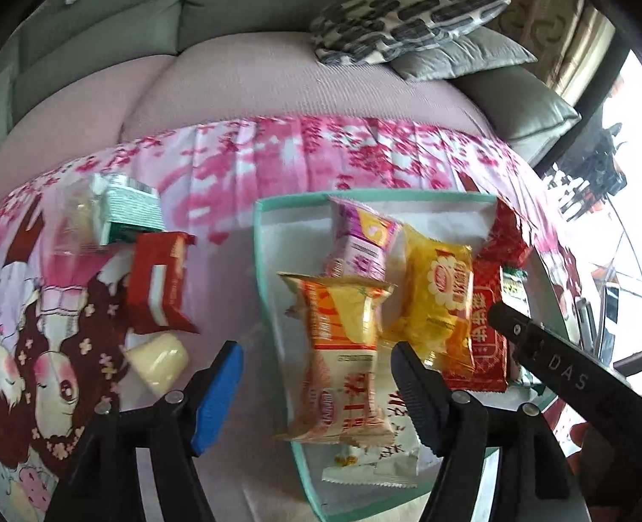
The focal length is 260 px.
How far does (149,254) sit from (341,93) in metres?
0.352

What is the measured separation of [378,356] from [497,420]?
0.329 feet

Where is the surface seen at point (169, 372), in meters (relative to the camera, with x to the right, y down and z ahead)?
(-0.094, 0.068, 0.132)

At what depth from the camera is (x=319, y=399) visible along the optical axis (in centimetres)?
10.8

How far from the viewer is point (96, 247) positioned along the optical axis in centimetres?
16.8

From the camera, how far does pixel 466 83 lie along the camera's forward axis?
455 millimetres

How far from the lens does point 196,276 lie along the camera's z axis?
184 mm

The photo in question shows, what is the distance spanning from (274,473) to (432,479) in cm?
11.1

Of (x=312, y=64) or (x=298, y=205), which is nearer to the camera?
(x=298, y=205)

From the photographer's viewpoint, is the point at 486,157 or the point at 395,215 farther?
the point at 486,157

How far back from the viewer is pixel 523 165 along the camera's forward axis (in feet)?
1.231

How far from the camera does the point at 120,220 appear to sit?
0.147m

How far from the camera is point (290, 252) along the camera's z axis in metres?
0.203

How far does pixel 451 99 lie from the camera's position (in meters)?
0.424

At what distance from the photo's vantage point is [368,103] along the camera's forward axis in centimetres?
34.9

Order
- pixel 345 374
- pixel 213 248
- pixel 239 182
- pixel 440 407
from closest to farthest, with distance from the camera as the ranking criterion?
pixel 440 407, pixel 345 374, pixel 213 248, pixel 239 182

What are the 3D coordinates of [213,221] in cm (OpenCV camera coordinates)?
(-9.2, -3.5, 20.9)

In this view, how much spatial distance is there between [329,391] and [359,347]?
25 mm

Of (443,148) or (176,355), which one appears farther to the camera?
(443,148)

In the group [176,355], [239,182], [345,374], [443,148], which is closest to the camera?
[345,374]

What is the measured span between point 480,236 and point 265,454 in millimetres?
287

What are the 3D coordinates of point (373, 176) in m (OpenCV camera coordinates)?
(0.055, -0.089, 0.262)

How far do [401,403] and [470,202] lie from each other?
22.1cm
